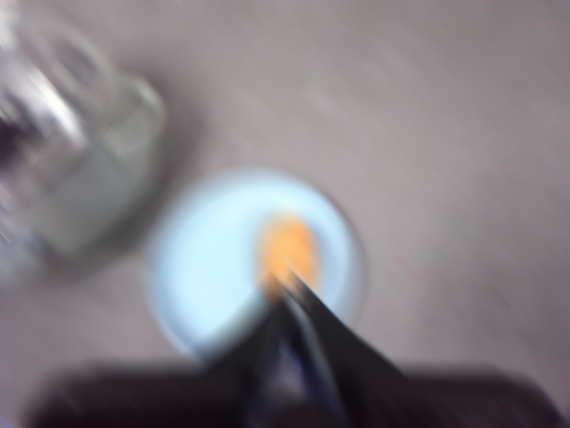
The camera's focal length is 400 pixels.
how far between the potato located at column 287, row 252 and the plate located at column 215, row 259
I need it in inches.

3.8 inches

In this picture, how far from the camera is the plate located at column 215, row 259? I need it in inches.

16.5 inches

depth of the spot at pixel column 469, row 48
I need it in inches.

21.8 inches

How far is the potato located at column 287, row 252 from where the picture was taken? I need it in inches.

14.2 inches

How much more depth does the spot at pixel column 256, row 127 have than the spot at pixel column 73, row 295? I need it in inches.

3.7 inches

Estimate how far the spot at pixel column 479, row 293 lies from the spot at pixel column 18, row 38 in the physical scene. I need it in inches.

21.0 inches

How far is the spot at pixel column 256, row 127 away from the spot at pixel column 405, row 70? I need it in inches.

8.5 inches

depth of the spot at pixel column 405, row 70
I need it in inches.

21.2 inches

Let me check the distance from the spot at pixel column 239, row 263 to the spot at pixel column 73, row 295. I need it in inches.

6.7 inches

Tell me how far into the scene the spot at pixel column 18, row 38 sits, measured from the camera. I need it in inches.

16.2 inches

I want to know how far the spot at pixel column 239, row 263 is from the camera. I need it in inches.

16.4 inches

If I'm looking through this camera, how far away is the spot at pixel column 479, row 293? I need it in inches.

15.6 inches

